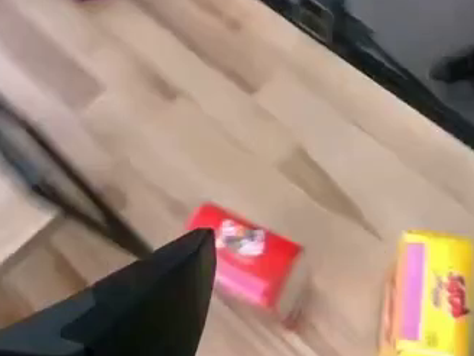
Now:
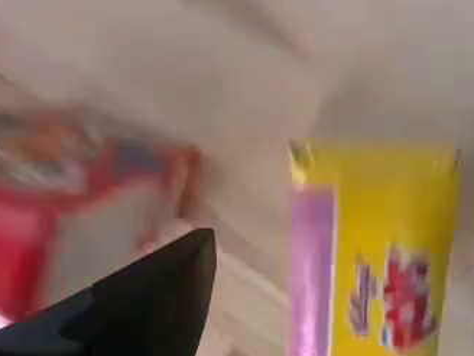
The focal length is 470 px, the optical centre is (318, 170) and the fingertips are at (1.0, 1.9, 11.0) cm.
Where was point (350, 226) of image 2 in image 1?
[431, 259]
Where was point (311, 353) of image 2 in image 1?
[411, 317]
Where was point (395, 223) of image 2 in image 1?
[450, 259]
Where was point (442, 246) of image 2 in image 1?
[470, 277]
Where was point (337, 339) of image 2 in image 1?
[425, 308]
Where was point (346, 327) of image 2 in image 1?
[429, 303]
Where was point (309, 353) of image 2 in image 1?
[410, 317]
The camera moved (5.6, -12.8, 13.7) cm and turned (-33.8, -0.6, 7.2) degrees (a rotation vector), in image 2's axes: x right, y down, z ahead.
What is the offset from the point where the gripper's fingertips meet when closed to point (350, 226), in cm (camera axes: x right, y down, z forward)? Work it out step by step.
Match in image 1: (431, 259)
Lens distortion: small
Without the rotation = (431, 259) rotated by (33.8, 0.6, -7.2) degrees = (438, -47)
Disparity in y = -47 - 226 = -273 px
Pixels from centre = -47 - 170 = -217 px
Depth = (focal length * move down - pixels from centre * move ahead) / disparity = (470 * (-12.8) - (-217) * 13.7) / (-273) = (-6016 - (-2972.9)) / (-273) = -3043.1 / (-273) = 11.1 cm
Right of the camera = (x - centre x) * depth / focal length = (350 - 318) * 11.1 / 470 = 0.8 cm
Down from the camera = (y - centre y) * depth / focal length = (226 - 170) * 11.1 / 470 = 1.3 cm
From the fingertips = (right, down, depth) - fingertips = (0.8, 1.3, 11.1) - (1.0, 1.9, 11.0) = (-0.2, -0.6, 0.1) cm
Is that point where the fingertips would close? yes
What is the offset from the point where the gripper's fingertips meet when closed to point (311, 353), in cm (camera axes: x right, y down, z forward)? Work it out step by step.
Match in image 1: (411, 317)
Lens distortion: small
Without the rotation = (411, 317) rotated by (33.8, 0.6, -7.2) degrees = (416, 19)
Disparity in y = 19 - 353 = -334 px
Pixels from centre = 19 - 170 = -151 px
Depth = (focal length * move down - pixels from centre * move ahead) / disparity = (470 * (-12.8) - (-151) * 13.7) / (-334) = (-6016 - (-2068.7)) / (-334) = -3947.3 / (-334) = 11.8 cm
Right of the camera = (x - centre x) * depth / focal length = (311 - 318) * 11.8 / 470 = -0.2 cm
Down from the camera = (y - centre y) * depth / focal length = (353 - 170) * 11.8 / 470 = 4.6 cm
From the fingertips = (right, down, depth) - fingertips = (-0.2, 4.6, 11.8) - (1.0, 1.9, 11.0) = (-1.2, 2.7, 0.8) cm
Is that point where the fingertips would close? no
